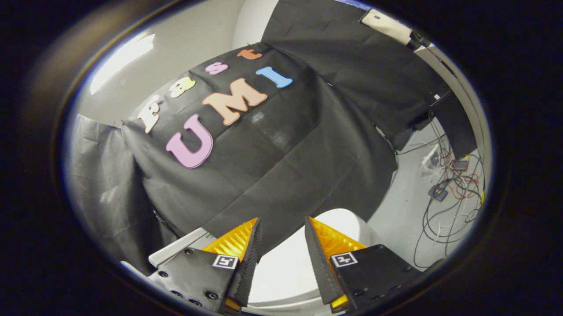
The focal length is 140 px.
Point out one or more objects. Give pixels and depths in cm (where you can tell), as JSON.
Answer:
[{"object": "pale ledge", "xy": [176, 246]}, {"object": "black cloth wall", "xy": [281, 162], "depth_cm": 75.2}, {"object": "toilet lid", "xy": [290, 267]}, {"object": "light floor", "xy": [404, 210]}]

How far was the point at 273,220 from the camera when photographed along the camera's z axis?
0.65 m

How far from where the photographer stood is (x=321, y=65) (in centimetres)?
86.2

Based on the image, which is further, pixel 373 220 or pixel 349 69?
pixel 349 69

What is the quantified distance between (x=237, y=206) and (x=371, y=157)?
33.32 inches

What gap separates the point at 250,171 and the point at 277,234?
1.277 feet

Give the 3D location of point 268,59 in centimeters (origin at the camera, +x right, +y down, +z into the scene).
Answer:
(-13.2, -100.2, 87.9)

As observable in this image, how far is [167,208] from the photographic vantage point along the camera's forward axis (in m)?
0.57

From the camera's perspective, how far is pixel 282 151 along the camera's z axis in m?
0.77

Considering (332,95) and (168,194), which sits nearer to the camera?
(168,194)

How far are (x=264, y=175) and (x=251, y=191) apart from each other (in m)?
0.11

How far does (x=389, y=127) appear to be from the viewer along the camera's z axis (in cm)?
84.2

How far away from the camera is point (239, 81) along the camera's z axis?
784 mm

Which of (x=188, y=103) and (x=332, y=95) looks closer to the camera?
(x=188, y=103)

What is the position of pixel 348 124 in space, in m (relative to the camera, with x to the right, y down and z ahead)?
(0.423, -0.303, 0.859)

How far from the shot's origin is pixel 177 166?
67.5 centimetres

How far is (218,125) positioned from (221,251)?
2.614 feet

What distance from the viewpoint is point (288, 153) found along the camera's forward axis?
772mm
